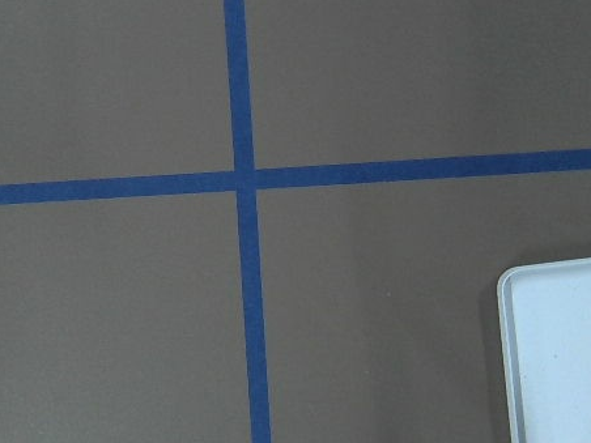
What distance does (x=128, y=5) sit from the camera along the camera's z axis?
0.977ft

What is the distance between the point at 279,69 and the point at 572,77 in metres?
0.139

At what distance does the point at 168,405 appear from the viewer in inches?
12.15

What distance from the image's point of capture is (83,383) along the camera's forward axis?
0.309 metres

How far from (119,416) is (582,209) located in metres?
0.253

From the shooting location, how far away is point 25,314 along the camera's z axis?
1.008 ft

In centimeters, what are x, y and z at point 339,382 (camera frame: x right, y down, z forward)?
(2.2, 8.1, 30.7)

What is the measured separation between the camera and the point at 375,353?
30.5cm

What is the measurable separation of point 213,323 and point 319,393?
0.065 metres

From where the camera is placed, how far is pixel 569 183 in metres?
0.300

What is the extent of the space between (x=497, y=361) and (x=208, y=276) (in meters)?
0.150

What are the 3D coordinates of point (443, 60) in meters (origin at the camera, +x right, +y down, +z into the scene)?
(0.071, -0.077, 0.297)

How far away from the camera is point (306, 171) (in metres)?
0.301

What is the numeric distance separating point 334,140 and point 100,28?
128 millimetres

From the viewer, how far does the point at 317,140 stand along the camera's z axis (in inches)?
11.82

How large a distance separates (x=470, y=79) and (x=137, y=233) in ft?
0.588

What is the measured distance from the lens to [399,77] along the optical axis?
0.977 feet

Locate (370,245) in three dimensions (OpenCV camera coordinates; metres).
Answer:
(0.037, 0.012, 0.303)
